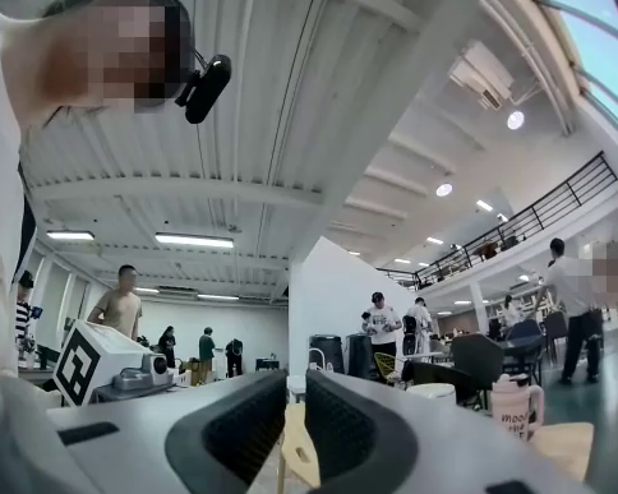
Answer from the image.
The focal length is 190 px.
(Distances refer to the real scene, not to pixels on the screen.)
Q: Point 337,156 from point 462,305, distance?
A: 8.00 meters
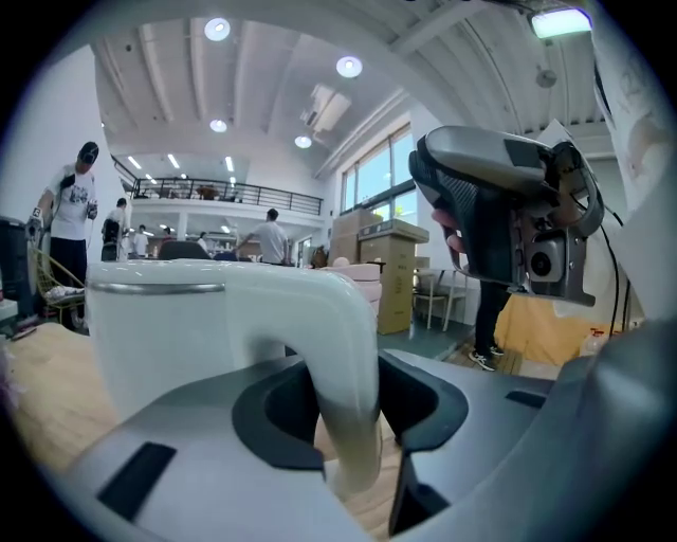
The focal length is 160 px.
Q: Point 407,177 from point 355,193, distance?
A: 2.16 meters
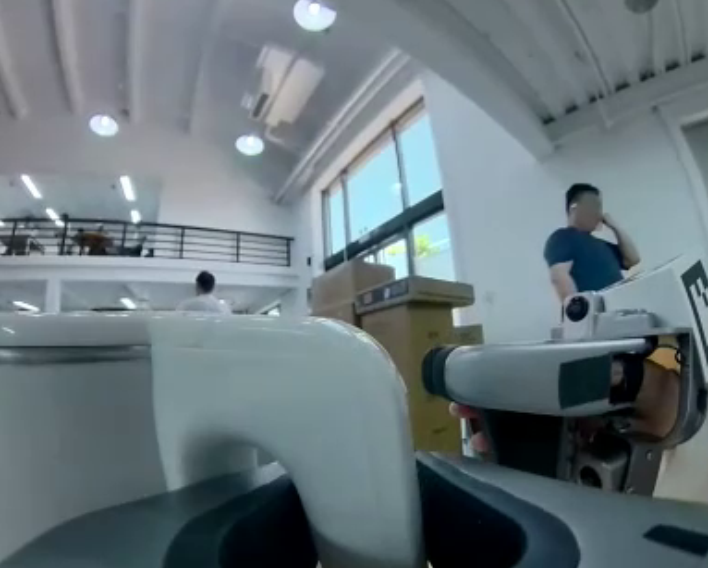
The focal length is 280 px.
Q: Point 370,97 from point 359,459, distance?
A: 5.23 meters
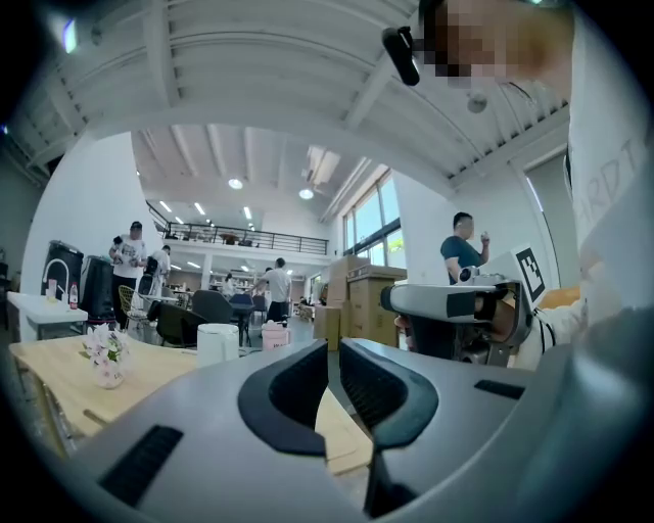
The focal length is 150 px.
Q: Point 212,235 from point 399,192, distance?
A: 7.77 meters
